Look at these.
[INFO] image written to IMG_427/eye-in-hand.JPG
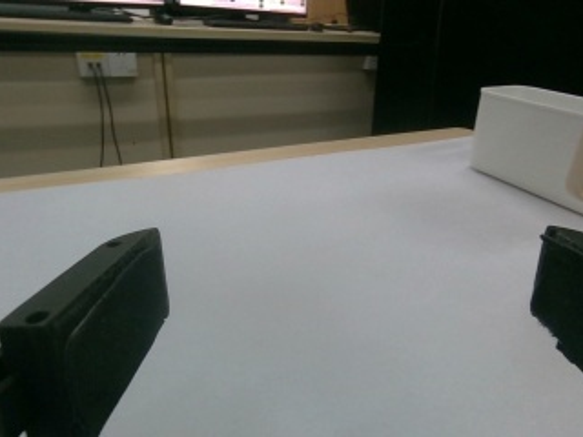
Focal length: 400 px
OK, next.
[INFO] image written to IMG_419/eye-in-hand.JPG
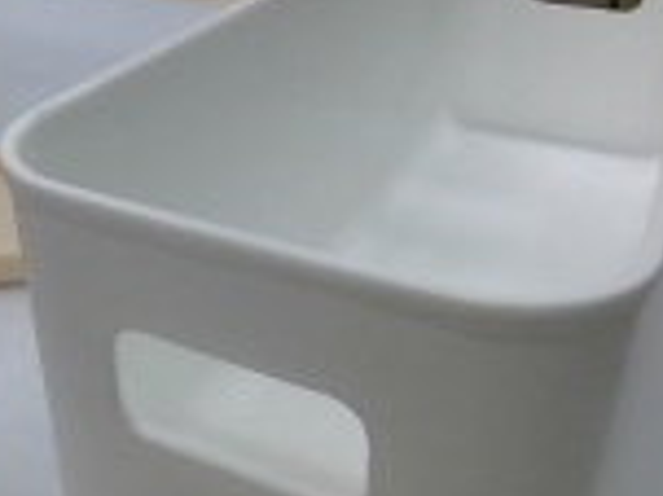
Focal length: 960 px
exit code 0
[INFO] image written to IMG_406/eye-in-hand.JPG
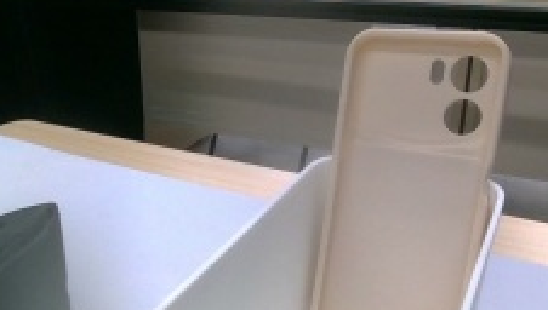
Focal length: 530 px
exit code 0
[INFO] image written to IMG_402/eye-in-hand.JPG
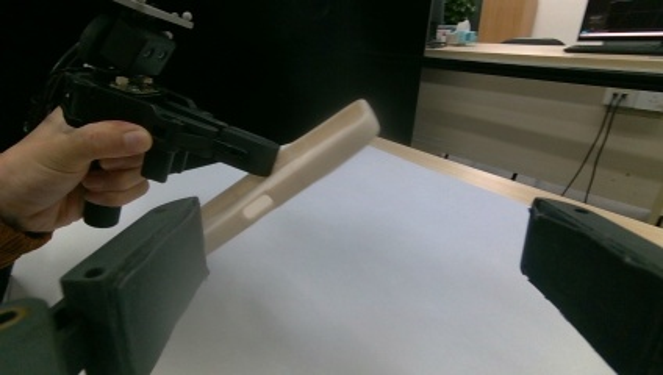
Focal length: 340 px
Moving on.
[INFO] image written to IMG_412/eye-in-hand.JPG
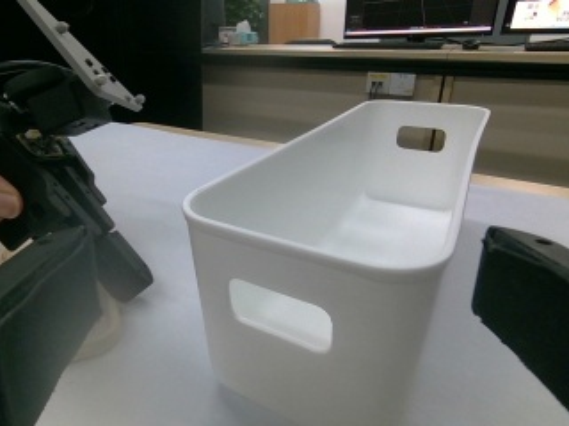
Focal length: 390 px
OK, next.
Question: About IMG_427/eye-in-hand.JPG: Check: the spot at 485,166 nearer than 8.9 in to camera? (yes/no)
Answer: No

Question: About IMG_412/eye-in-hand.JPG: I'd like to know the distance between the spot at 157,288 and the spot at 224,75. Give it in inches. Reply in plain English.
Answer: distance from the spot at 157,288 to the spot at 224,75 is roughly 66.2 in

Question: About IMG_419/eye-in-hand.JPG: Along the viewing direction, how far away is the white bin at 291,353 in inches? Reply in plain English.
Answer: In camera coordinates, the white bin at 291,353 has a depth of 5.1 in.

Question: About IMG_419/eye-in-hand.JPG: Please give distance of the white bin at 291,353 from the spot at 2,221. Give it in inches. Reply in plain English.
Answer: Measured in 3D, the distance from the white bin at 291,353 to the spot at 2,221 is 8.4 in.

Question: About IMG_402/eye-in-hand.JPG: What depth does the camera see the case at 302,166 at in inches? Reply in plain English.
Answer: Along the camera's viewing axis, the case at 302,166 is 8.8 in out.

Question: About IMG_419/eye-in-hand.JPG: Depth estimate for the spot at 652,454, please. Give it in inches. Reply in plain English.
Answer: The camera's distance to the spot at 652,454 comes out to 9.8 in.

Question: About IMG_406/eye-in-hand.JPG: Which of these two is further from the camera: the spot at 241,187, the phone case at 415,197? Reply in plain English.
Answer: Of the spot at 241,187 and the phone case at 415,197, the one farther from the camera is the spot at 241,187.

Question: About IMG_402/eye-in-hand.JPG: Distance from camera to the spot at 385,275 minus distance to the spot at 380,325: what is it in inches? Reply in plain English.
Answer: The spot at 385,275 is farther from the camera than the spot at 380,325 by 2.0 in.

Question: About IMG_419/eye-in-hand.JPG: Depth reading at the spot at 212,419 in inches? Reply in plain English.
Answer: The photo places the spot at 212,419 at a depth of 9.3 in.

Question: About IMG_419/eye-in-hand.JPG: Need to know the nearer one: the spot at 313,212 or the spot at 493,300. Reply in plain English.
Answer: When the spot at 313,212 and the spot at 493,300 are compared by distance to the camera, the closer is the spot at 493,300.

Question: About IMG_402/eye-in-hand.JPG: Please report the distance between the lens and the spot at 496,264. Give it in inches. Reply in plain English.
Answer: Seen from the camera, the spot at 496,264 lies at a depth of 12.4 in.

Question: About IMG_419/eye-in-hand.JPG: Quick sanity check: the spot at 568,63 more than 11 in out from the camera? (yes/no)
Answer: Yes

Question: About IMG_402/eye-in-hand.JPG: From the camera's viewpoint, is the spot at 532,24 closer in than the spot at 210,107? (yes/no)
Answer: No

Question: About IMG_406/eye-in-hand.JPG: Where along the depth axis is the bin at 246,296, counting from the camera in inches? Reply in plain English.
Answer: The depth of the bin at 246,296 is 8.9 in.

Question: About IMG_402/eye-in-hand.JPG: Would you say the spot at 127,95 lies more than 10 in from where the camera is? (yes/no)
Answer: No

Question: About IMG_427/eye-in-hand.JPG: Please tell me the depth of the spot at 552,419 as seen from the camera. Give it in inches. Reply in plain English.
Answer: The spot at 552,419 has a depth from the camera of 7.2 in.

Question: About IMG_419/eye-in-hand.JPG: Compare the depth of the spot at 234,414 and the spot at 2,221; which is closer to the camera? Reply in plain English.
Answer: Between the spot at 234,414 and the spot at 2,221, the one that comes first in depth is the spot at 234,414.

